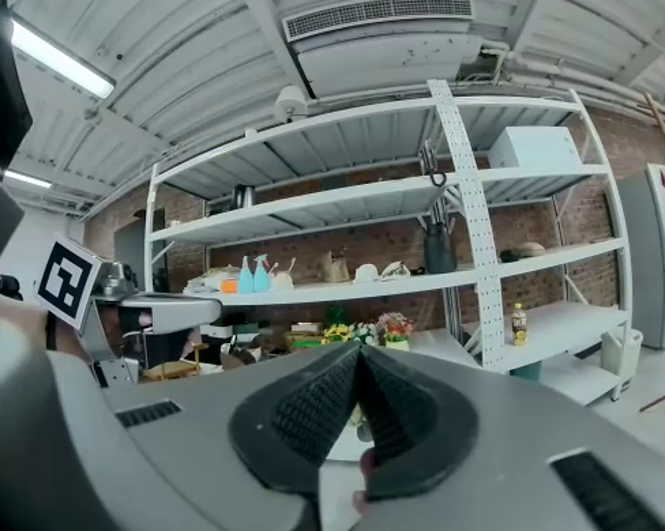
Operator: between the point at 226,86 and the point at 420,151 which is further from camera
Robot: the point at 226,86
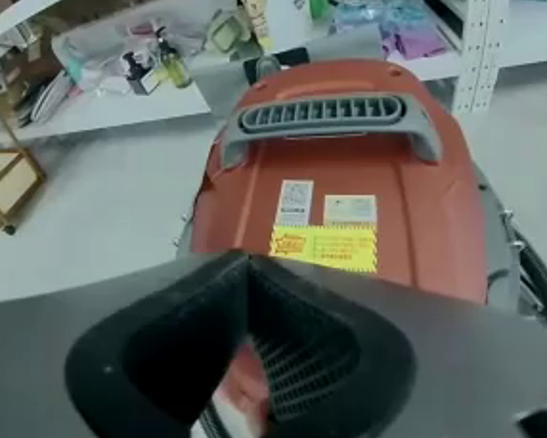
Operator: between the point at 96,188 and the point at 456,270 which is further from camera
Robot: the point at 96,188
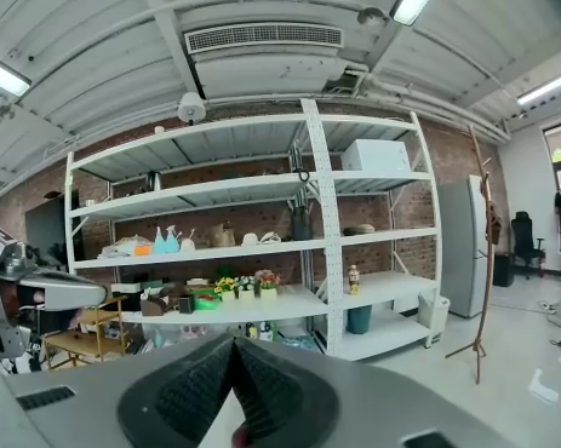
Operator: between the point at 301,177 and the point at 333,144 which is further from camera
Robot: the point at 333,144
